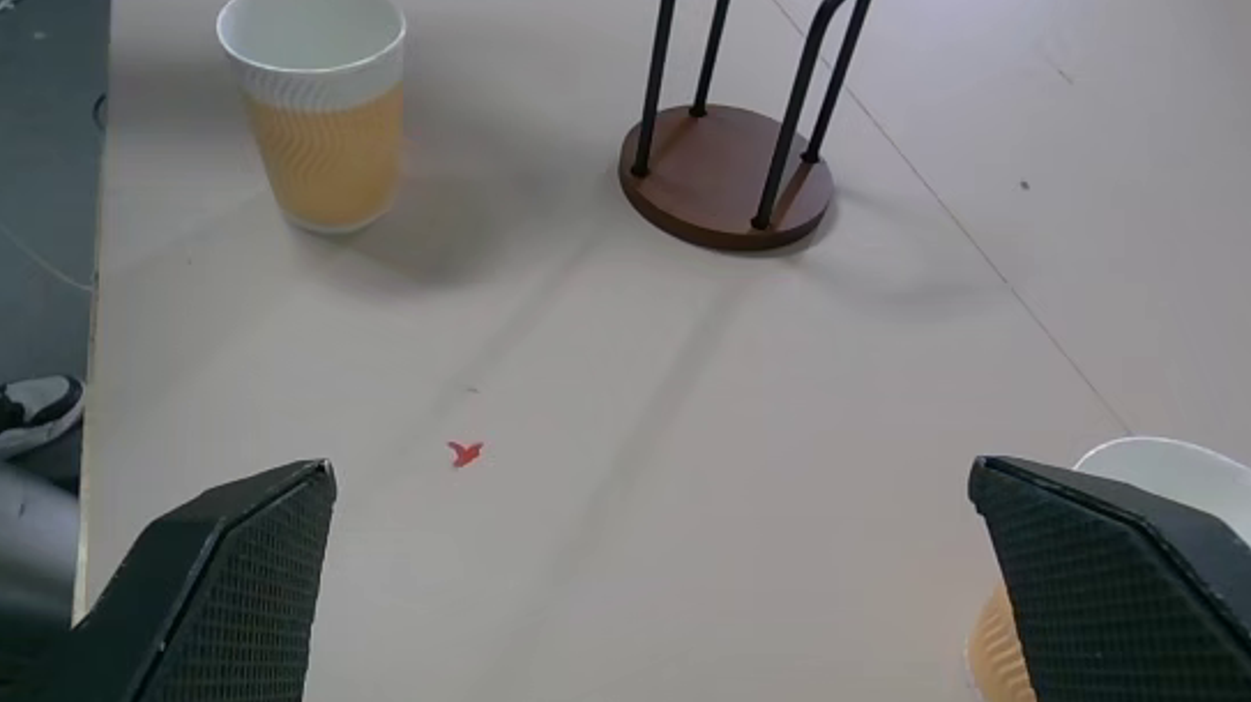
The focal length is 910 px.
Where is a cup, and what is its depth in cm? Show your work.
Pixel: (316, 47)
Edge pixels: (247, 105), (402, 105)
Size in the image = 402 - 247 = 155 px
Actual size ≈ 6.1 cm
Depth = focal length × actual size / size in the image = 910 × 6.1 / 155 = 35.8 cm
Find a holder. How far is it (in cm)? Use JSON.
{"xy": [694, 162], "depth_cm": 44.3}
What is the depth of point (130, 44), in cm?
48.7
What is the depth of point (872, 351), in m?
0.385
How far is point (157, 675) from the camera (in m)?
0.062
